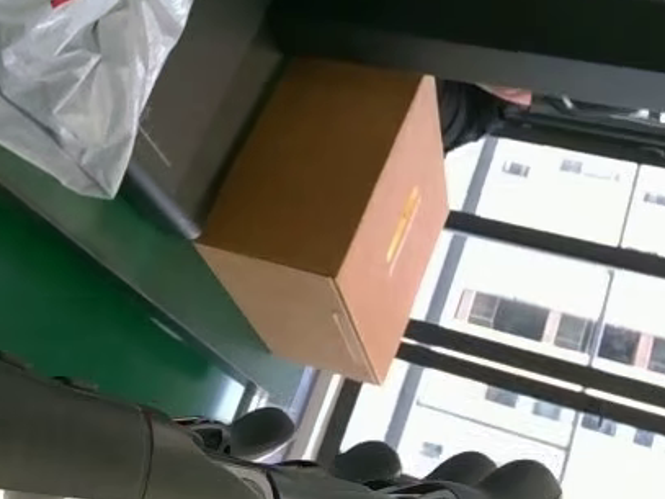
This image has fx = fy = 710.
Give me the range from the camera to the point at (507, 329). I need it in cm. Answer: Close to 282.4 cm.
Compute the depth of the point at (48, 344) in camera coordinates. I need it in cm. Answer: About 47.7 cm.
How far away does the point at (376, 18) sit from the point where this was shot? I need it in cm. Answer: About 45.1 cm from the camera.
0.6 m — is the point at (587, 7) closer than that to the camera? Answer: Yep.
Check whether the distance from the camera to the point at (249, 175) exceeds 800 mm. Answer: Nope.
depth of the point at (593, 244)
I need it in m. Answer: Looks like 2.882 m.
